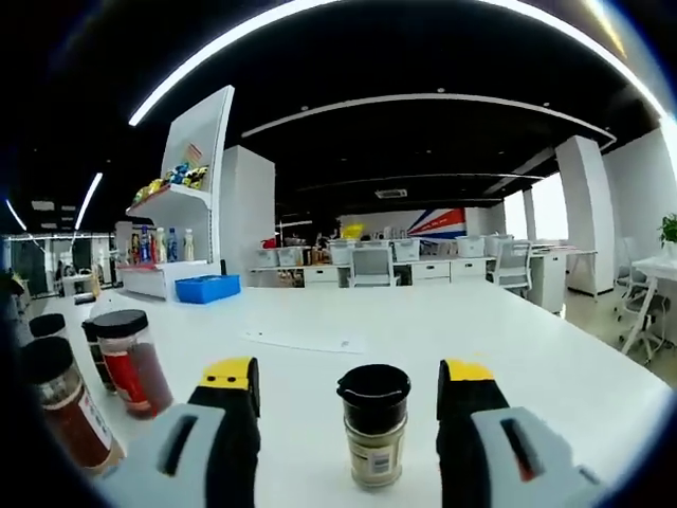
What's the depth of the small shaker jar at (374, 422) in this frame?
About 9.6 centimetres

Depth to the white desk at (444, 318), please.
About 49.2 centimetres

Does pixel (177, 288) appear closer to the camera than pixel (359, 284) in this picture? Return a boolean.
True

